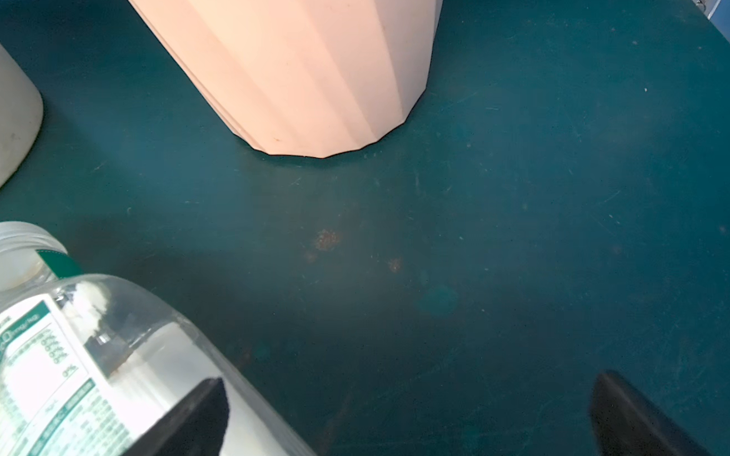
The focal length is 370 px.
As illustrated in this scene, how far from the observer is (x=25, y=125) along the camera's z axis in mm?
276

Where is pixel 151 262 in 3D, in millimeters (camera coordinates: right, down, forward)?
(-116, 16, 219)

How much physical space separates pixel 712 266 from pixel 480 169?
12.3cm

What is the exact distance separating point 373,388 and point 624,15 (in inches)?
13.36

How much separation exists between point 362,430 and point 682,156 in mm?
229

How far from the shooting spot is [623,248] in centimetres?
18.5

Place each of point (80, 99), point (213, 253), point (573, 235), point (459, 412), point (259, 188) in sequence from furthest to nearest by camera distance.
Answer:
point (80, 99) → point (259, 188) → point (213, 253) → point (573, 235) → point (459, 412)

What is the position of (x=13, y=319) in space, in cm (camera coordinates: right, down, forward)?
(-11.6, 2.7, 14.0)

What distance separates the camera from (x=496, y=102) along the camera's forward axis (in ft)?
0.82

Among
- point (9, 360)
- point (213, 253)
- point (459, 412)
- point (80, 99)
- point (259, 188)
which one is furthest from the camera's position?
point (80, 99)

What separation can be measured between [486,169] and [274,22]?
0.463ft

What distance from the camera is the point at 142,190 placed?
0.25 meters

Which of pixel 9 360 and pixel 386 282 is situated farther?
pixel 386 282

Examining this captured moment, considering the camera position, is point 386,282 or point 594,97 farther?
point 594,97

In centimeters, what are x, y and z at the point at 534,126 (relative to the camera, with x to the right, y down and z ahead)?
(11.3, -6.4, 23.5)

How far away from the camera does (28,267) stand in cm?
18.2

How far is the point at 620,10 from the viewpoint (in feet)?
0.95

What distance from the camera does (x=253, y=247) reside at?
0.22m

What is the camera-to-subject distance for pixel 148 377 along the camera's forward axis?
127mm

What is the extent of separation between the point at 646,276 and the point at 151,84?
362 mm

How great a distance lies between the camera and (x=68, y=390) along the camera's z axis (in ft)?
0.40

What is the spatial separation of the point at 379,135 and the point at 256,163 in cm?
8.3

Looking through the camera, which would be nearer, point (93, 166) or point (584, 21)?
point (93, 166)
